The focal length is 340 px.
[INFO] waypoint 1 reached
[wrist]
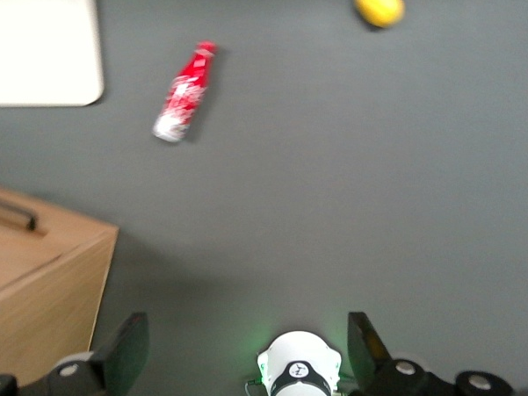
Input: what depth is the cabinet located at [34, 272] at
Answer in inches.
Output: 19.9
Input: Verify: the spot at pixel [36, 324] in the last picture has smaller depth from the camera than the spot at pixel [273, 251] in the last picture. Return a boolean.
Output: true
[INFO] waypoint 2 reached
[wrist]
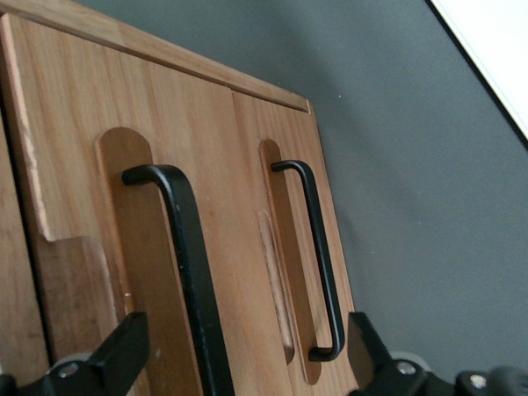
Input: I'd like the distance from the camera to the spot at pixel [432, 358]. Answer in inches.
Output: 14.1
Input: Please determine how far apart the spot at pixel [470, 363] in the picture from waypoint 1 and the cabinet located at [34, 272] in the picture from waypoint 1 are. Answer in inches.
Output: 35.5
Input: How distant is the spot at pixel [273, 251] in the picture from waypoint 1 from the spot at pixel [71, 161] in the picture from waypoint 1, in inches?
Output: 18.2
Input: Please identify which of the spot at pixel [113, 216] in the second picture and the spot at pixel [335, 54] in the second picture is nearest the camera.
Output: spot at pixel [113, 216] in the second picture
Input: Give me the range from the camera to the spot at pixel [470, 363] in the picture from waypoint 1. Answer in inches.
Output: 30.1
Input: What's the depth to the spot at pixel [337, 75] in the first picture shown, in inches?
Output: 25.3
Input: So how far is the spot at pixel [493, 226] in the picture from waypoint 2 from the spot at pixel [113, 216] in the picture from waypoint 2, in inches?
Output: 13.1
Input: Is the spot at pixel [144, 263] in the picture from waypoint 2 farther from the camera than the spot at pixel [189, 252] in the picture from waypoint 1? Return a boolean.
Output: false
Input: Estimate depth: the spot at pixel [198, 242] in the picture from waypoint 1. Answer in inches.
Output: 28.6
